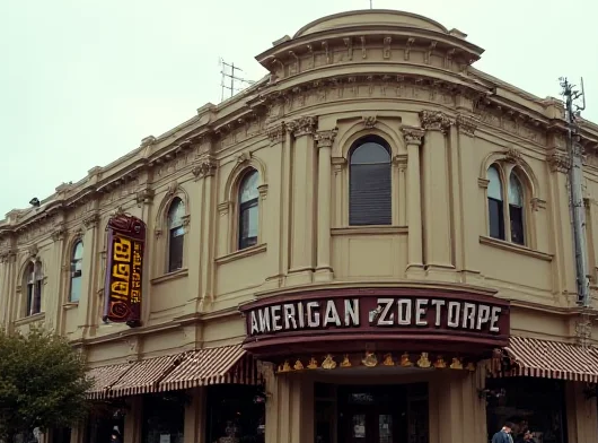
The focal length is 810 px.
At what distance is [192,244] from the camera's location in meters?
23.9

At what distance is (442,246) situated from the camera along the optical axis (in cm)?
1916

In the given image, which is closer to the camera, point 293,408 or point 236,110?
point 293,408

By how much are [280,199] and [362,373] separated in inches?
191

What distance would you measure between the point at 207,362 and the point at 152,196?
748cm

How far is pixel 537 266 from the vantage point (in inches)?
863

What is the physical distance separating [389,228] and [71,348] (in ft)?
34.3

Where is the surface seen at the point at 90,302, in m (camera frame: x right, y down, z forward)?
(-7.24, 2.81, 28.38)

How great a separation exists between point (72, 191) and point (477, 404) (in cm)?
1834

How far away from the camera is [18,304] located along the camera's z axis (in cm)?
3361

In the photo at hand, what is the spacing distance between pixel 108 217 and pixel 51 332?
491cm

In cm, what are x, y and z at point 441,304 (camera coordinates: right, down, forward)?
(308, 179, 1730)

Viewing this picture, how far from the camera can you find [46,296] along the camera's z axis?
103 ft

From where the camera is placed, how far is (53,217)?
105 ft

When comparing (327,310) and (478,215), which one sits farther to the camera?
(478,215)

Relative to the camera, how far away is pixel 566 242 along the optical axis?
22453 millimetres

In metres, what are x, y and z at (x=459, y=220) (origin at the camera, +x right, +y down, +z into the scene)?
(3.94, -0.02, 19.64)

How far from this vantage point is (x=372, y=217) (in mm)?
19692

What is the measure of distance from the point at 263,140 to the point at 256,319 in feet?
18.5

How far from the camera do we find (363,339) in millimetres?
17108

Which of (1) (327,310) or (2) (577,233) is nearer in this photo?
(1) (327,310)
